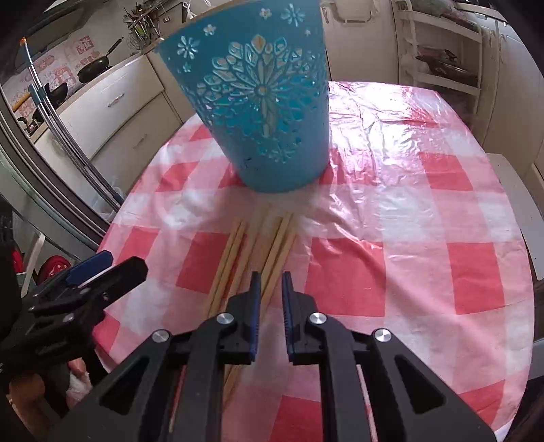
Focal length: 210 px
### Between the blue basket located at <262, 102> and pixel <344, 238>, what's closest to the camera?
the blue basket located at <262, 102>

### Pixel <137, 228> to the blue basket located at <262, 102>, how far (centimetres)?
21.0 centimetres

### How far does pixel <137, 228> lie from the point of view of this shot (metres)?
0.222 metres

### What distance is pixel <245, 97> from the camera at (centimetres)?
11.1 centimetres

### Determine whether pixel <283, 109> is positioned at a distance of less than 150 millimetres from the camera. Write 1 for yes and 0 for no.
1

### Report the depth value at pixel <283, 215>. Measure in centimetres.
17.5 centimetres

